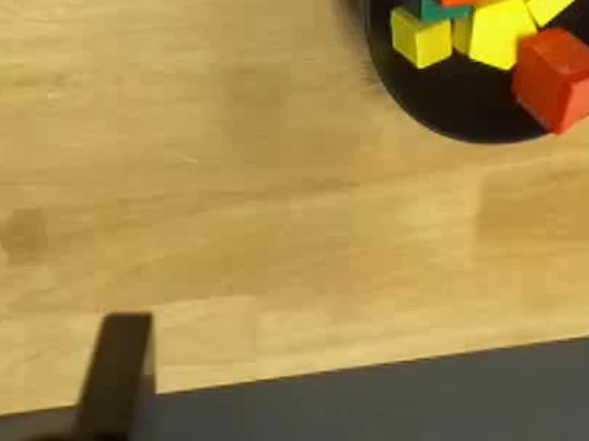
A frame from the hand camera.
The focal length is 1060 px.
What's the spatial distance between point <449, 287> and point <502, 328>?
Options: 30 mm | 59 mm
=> 59 mm
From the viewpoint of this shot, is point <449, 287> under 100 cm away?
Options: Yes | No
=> Yes
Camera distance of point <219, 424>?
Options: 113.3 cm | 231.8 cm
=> 113.3 cm
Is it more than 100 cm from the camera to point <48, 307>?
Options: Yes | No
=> No
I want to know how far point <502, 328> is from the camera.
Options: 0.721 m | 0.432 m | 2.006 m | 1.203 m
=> 0.721 m
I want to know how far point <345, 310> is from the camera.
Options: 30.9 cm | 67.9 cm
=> 67.9 cm
